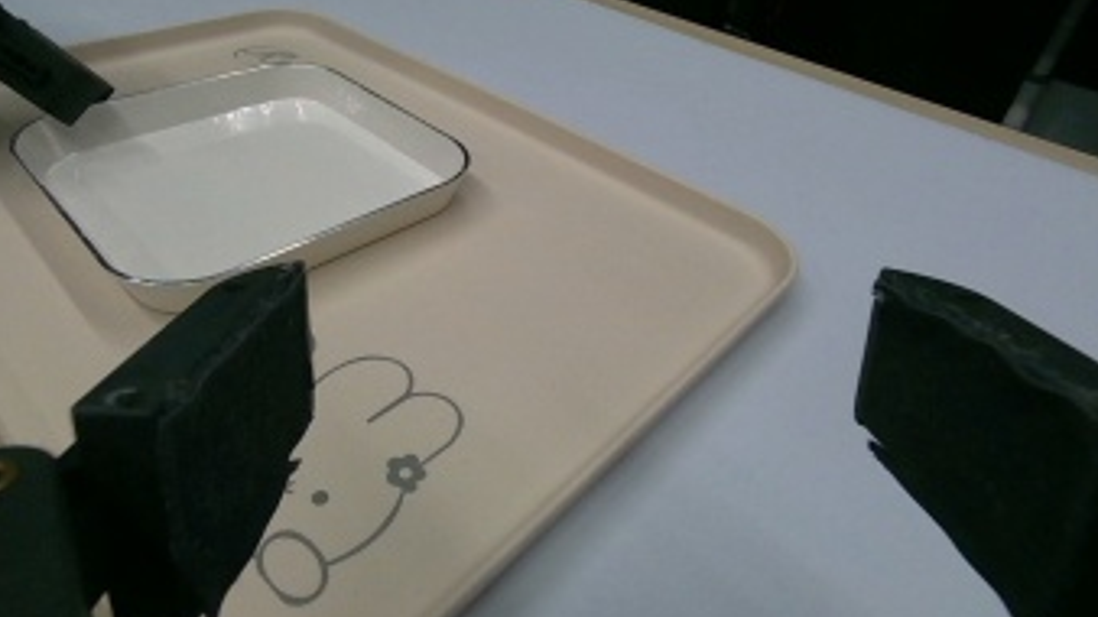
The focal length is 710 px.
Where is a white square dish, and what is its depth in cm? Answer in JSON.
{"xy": [235, 173], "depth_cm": 31.7}
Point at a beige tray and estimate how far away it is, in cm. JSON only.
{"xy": [524, 323], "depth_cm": 25.1}
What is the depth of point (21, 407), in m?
0.209
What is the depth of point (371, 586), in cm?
17.2
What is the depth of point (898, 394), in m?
0.090
